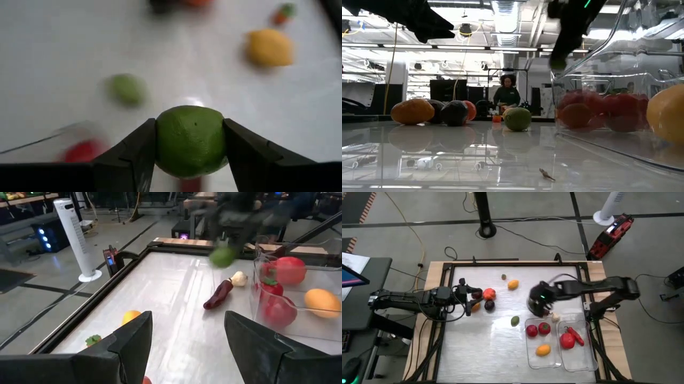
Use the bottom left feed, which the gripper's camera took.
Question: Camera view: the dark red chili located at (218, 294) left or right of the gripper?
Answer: right

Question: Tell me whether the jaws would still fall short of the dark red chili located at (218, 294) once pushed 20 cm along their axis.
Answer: yes

